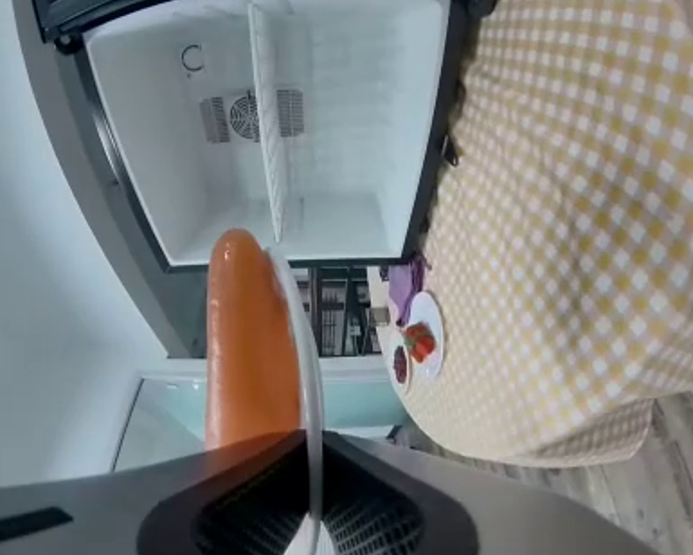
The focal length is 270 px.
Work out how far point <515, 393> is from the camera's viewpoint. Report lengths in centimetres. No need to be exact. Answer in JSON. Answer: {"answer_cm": 23}
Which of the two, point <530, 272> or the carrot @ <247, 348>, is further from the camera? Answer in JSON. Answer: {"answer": "point <530, 272>"}
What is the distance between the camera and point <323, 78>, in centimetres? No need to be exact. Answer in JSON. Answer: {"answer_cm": 42}
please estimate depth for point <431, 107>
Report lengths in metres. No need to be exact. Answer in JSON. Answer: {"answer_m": 0.30}
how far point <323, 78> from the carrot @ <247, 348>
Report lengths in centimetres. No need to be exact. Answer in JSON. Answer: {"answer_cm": 49}
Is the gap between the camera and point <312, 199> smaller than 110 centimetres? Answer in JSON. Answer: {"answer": true}
